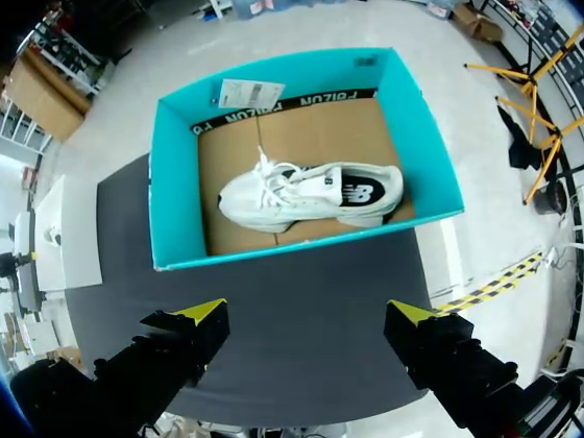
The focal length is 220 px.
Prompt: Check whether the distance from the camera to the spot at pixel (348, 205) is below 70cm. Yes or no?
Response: yes

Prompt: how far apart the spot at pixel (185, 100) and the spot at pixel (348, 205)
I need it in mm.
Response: It's about 337mm.

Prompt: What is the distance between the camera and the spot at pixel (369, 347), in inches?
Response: 13.3in or so.

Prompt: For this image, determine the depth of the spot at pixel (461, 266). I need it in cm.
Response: It's roughly 100.6cm from the lens.

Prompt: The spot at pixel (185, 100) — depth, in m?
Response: About 0.316m from the camera.

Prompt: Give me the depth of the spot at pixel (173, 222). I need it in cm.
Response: Its depth is about 30.9cm.

